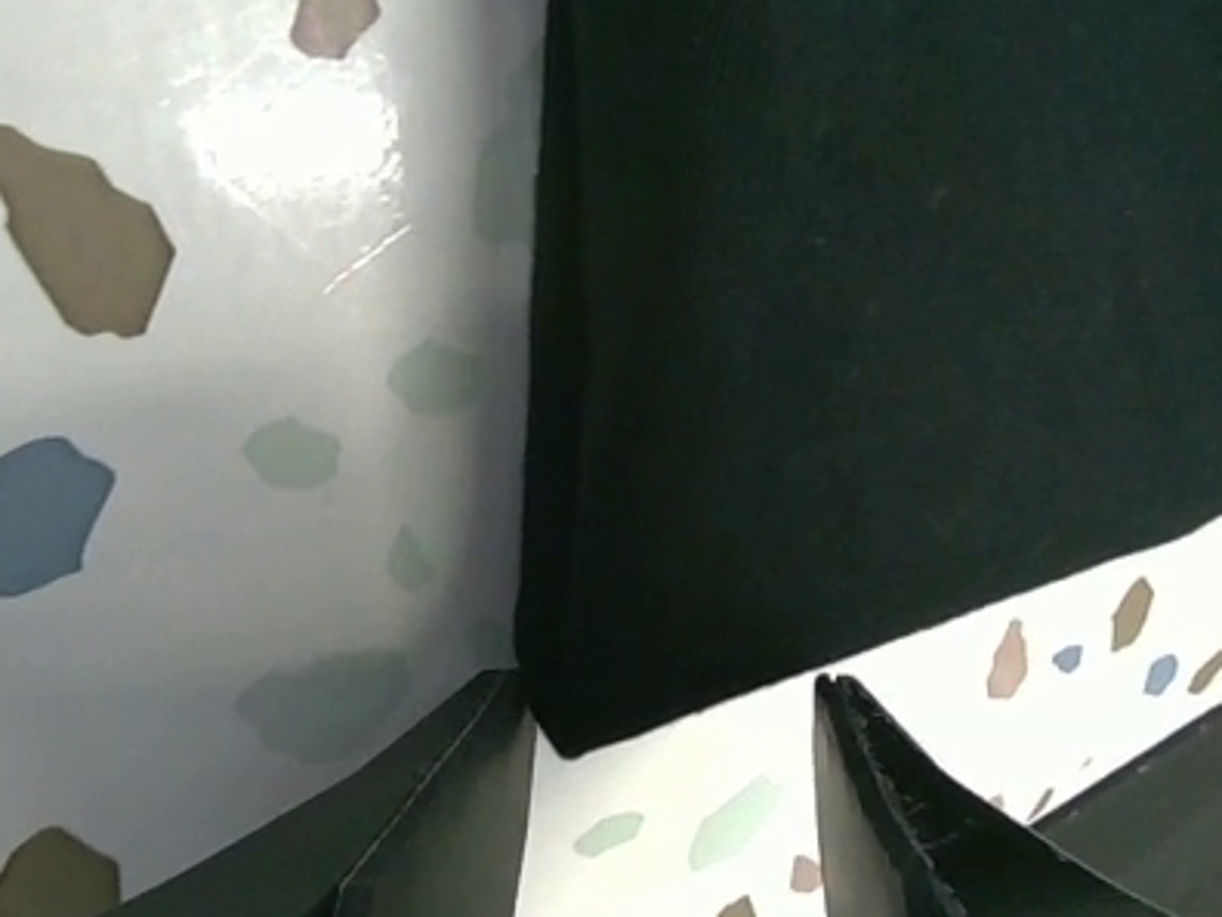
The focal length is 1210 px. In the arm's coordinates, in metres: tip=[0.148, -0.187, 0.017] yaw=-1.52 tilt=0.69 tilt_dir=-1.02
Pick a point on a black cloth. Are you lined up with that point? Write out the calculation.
Black cloth: at (1059, 128)
Going straight down, the gripper lands at: (666, 690)
Offset right in the picture: about 0.061 m
Offset up in the picture: about 0.060 m
Picture right, in the arm's axes = (cos(yaw), sin(yaw)) = (cos(-1.52), sin(-1.52)) = (0.051, -0.999)
Picture up, in the arm's axes = (-sin(yaw), cos(yaw)) = (0.999, 0.051)
Move = offset right * picture right + offset up * picture up = 0.061 * (0.051, -0.999) + 0.060 * (0.999, 0.051) = (0.063, -0.058) m
Goal = tip + move = (0.148, -0.187) + (0.063, -0.058) = (0.211, -0.245) m
Distance to move = sqrt(0.063^2 + (-0.058)^2) = 0.086 m
Lined up (within 0.02 m)? 0.086 >= 0.02, so no
